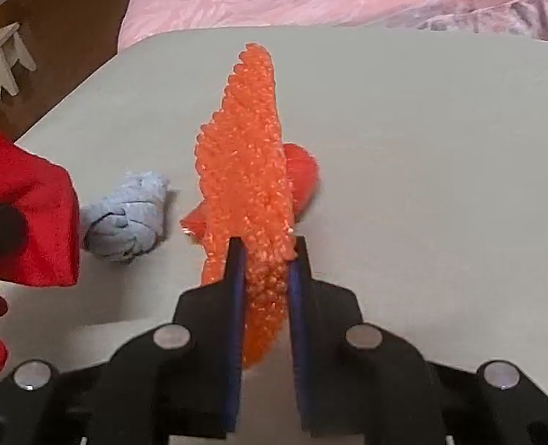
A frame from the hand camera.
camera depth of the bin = bin not visible
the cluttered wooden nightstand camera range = cluttered wooden nightstand not visible
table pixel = (482, 212)
